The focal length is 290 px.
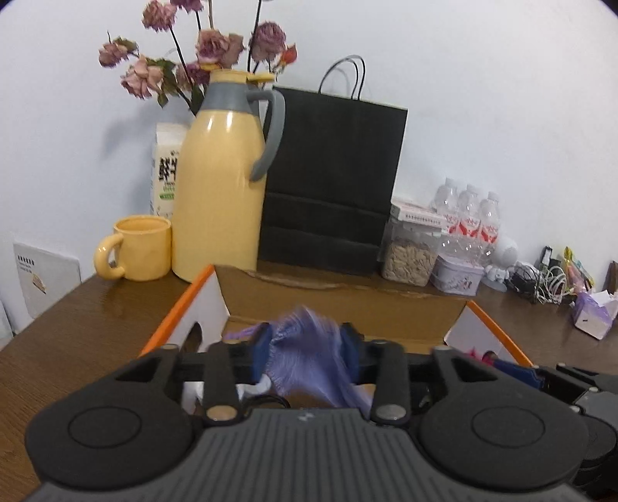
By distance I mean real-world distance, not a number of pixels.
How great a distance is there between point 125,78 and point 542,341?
0.84 metres

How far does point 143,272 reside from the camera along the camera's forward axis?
0.38 m

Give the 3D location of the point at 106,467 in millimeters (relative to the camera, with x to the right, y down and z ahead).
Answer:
(-38, 40, 33)

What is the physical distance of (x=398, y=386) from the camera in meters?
0.07

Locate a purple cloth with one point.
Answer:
(309, 355)

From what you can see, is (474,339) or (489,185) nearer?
(474,339)

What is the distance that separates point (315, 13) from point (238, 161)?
0.45 m

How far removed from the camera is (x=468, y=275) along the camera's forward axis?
0.53m

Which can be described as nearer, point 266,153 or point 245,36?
point 266,153

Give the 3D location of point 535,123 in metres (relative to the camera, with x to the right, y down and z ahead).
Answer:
(0.613, -0.361, 0.528)

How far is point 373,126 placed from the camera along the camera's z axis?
46.3cm

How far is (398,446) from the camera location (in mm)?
47

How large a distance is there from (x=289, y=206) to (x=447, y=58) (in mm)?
517

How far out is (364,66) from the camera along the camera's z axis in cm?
51.6

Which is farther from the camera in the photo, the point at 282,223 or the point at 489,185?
the point at 489,185

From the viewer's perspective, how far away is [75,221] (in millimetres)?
639

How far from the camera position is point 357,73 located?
522 millimetres

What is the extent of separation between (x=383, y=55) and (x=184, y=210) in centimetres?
52.5
